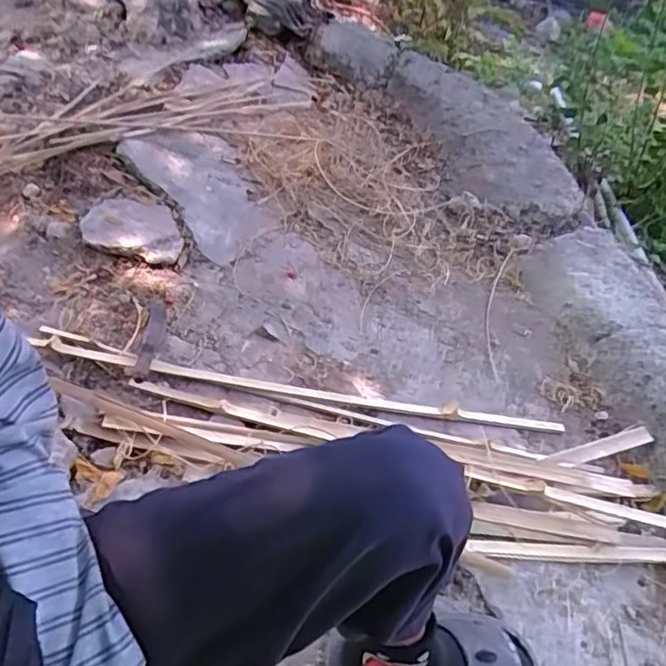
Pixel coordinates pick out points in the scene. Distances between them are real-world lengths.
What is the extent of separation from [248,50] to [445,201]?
889mm

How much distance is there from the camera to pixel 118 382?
1098mm

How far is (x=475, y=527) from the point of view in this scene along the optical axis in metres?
1.00

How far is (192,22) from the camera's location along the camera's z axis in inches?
77.94

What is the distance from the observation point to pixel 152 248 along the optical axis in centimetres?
132.2

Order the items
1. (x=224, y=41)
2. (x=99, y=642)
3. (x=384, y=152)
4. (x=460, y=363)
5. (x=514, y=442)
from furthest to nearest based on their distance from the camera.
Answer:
(x=224, y=41), (x=384, y=152), (x=460, y=363), (x=514, y=442), (x=99, y=642)

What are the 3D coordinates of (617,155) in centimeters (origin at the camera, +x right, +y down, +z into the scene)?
(113.6, -71.0, 241.6)

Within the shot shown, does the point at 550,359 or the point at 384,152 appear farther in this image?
the point at 384,152

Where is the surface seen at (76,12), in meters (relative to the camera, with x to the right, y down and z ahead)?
(-0.905, -1.132, 2.135)

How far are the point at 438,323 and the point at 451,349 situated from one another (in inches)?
3.17

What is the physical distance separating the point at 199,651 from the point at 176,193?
1221mm

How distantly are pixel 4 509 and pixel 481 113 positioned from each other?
1831mm

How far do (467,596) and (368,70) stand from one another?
1689 mm

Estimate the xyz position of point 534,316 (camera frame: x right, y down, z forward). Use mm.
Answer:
(471, -40, 1414)

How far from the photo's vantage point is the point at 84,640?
419mm

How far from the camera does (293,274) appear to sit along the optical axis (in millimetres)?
1378

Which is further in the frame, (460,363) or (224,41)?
(224,41)

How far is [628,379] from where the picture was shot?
1235 mm

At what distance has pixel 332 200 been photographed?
159.5 centimetres

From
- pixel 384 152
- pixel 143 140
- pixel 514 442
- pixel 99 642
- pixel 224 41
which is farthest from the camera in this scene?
pixel 224 41

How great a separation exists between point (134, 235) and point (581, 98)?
1.58 metres

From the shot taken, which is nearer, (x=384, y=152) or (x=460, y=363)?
(x=460, y=363)

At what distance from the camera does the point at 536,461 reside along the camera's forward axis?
3.586ft
